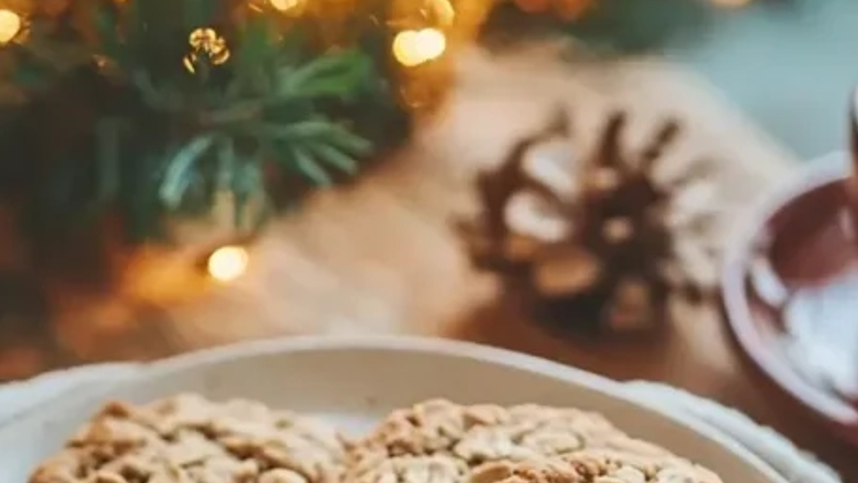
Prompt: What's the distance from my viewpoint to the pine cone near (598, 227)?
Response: It's 78.0 cm away.

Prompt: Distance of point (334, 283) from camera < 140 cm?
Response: Yes.

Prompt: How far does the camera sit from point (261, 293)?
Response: Roughly 79.2 cm.

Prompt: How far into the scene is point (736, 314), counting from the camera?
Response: Estimated at 75.8 cm.

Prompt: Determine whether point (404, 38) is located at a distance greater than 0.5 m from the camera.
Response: Yes.

